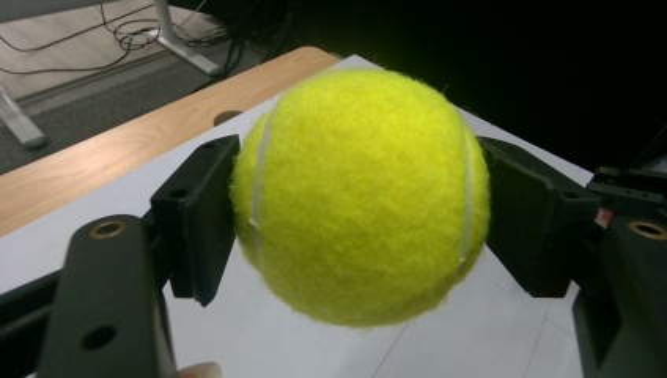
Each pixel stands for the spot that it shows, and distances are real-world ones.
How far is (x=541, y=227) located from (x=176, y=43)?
2.013m

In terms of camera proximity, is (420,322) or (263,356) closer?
(263,356)

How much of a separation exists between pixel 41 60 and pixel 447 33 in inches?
69.69

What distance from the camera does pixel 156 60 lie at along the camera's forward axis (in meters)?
1.679

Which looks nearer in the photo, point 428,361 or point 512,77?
point 428,361

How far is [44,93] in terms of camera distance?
4.586 feet

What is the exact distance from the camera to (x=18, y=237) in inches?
10.99

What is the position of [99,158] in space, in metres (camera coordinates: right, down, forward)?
(-0.259, -0.034, 0.377)

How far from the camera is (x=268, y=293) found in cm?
27.9

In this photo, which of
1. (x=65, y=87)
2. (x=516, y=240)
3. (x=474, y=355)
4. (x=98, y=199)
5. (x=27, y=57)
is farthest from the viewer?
(x=27, y=57)

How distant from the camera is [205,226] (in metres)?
0.080

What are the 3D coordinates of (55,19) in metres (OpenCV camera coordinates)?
(-1.485, -0.907, 1.819)

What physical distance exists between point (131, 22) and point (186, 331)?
2.197 m

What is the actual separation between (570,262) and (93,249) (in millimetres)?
103

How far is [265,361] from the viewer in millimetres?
244

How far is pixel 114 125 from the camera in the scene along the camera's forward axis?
1.323 metres

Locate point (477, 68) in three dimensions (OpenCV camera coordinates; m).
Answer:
(0.444, -0.365, 1.034)

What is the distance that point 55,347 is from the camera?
4.7 cm

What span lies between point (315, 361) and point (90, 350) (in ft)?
0.749

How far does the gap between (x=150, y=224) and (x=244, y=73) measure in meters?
0.501

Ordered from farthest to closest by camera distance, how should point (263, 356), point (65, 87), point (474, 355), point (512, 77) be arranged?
point (65, 87) → point (512, 77) → point (474, 355) → point (263, 356)

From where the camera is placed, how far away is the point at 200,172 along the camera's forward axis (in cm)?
8.5

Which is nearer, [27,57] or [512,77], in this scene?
[512,77]
